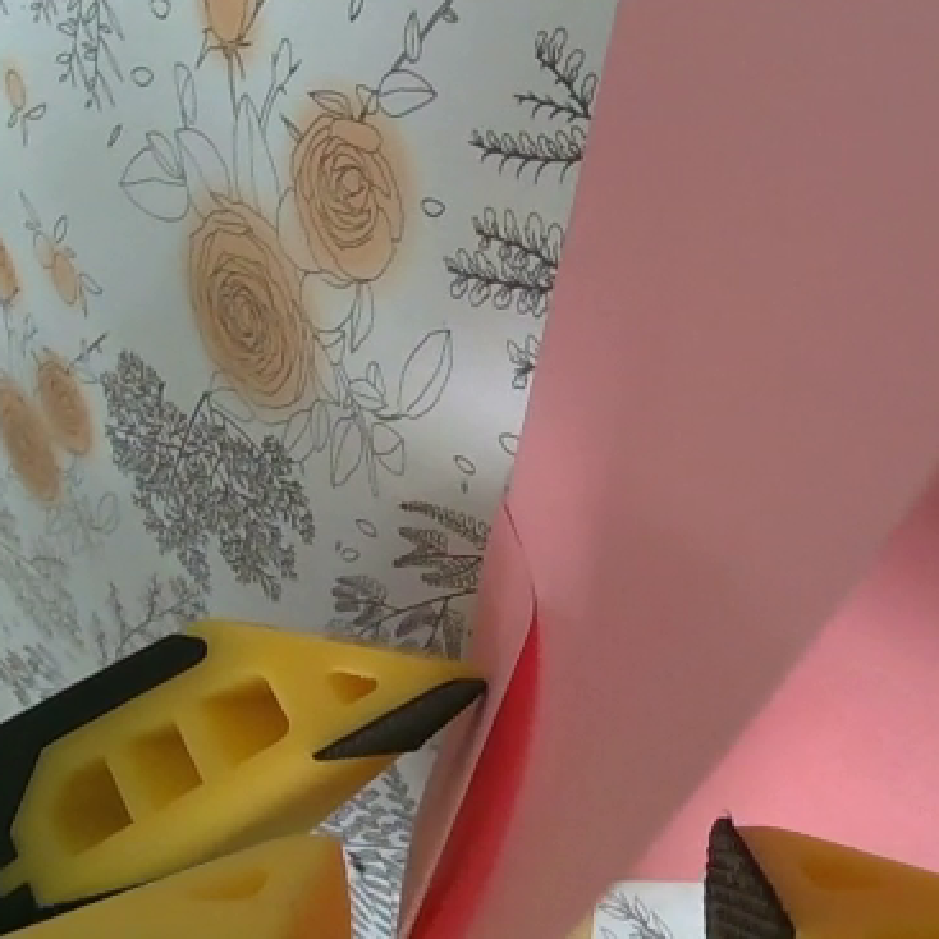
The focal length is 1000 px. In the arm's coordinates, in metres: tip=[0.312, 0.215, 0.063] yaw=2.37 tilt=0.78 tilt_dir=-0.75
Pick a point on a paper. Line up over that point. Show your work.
Paper: at (830, 231)
Spot straight below the gripper: (770, 678)
Gap right in the image ≈ -0.001 m
Gap up in the image ≈ 0.052 m
Image right, in the arm's axes = (cos(yaw), sin(yaw)) = (cos(2.37), sin(2.37)) = (-0.717, 0.697)
Image up, in the arm's axes = (-sin(yaw), cos(yaw)) = (-0.697, -0.717)
Move = gap right × image right + gap up × image up = -0.001 × (-0.717, 0.697) + 0.052 × (-0.697, -0.717) = (-0.036, -0.038) m
Target = tip + move = (0.312, 0.215) + (-0.036, -0.038) = (0.276, 0.177) m
Length of the move = √((-0.036)² + (-0.038)²) = 0.052 m
Already lined up (within 0.02 m)? 0.052 ≥ 0.02, so no
